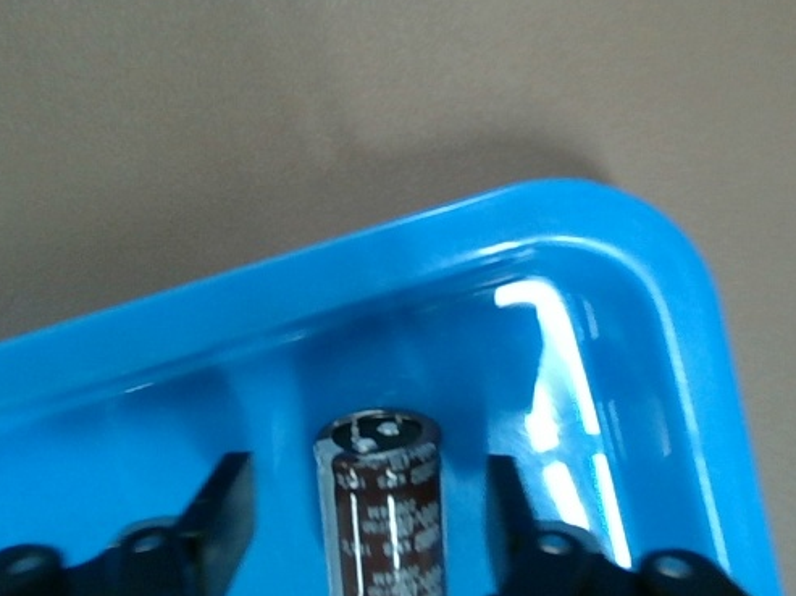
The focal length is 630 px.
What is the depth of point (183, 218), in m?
0.155
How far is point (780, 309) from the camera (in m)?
0.162
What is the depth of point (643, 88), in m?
0.152
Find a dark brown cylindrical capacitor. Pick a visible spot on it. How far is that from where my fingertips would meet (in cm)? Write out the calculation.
Where the fingertips would meet: at (367, 506), depth ≈ 16.4 cm
Dark brown cylindrical capacitor: at (378, 457), depth ≈ 13.7 cm
Ahead = object depth - fingertip depth = 13.7 - 16.4 = -2.7 cm
Right of the fingertips ≈ 0.4 cm
Down from the fingertips ≈ -2.1 cm
Total distance = √(ahead² + right² + down²) = √((-2.7)² + 0.4² + (-2.1)²) = 3.4 cm
